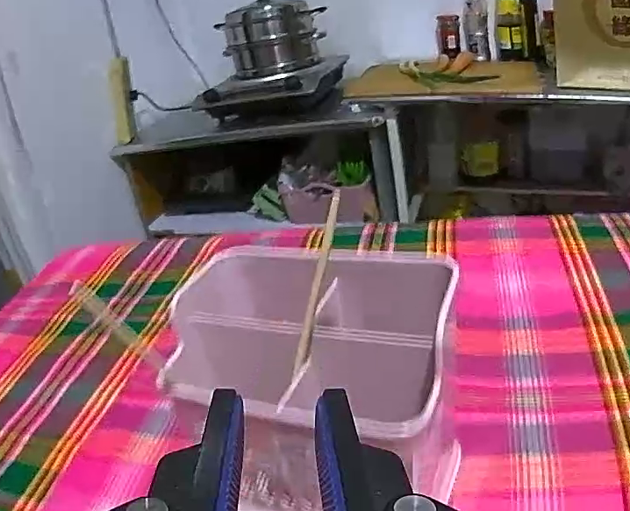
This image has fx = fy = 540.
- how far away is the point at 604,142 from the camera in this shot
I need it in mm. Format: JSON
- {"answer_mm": 1305}
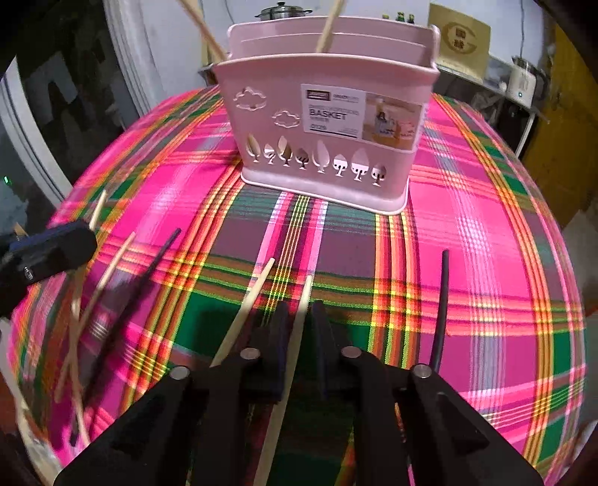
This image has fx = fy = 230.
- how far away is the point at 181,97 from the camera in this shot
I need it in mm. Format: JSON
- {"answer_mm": 432}
